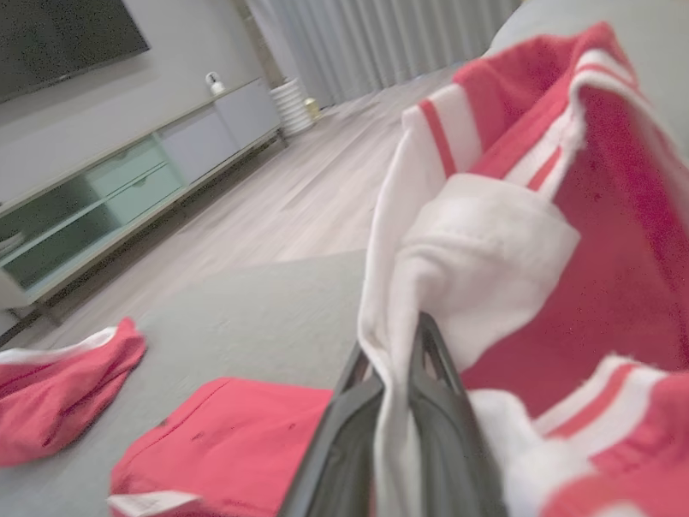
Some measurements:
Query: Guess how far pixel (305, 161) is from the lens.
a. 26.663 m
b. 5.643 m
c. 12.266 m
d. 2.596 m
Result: d
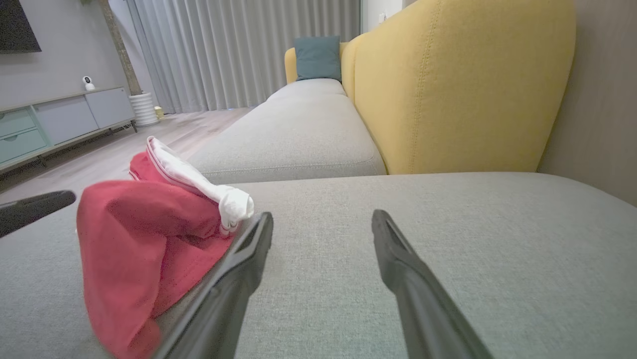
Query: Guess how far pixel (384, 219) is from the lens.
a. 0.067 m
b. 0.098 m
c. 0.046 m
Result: b
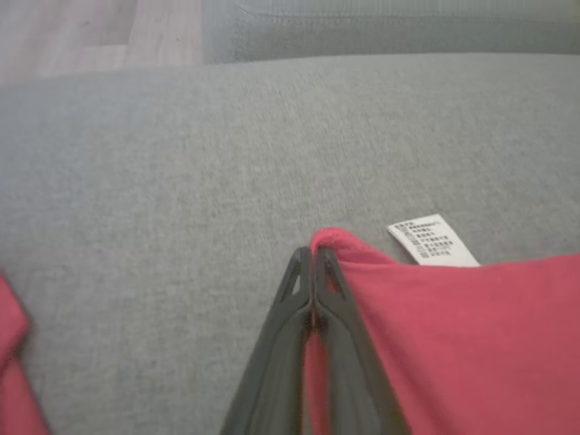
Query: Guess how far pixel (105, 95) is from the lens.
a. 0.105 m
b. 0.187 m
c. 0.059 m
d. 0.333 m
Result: b
